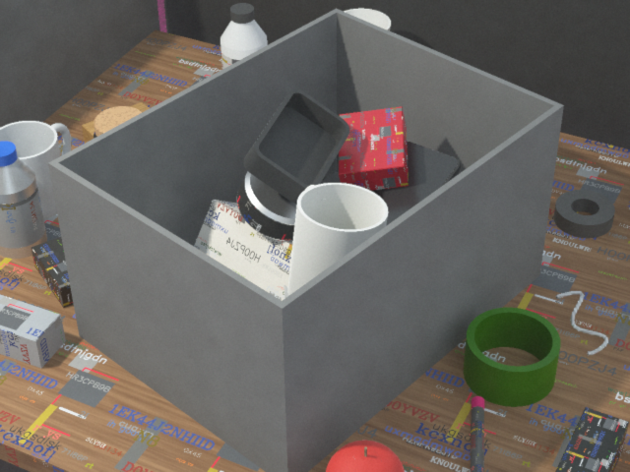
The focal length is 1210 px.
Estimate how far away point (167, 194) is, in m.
1.26
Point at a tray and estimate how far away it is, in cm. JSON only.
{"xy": [296, 146], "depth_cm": 121.7}
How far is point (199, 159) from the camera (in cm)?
127.6
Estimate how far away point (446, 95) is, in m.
1.29
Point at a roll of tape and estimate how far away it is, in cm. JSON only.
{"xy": [518, 336], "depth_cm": 123.1}
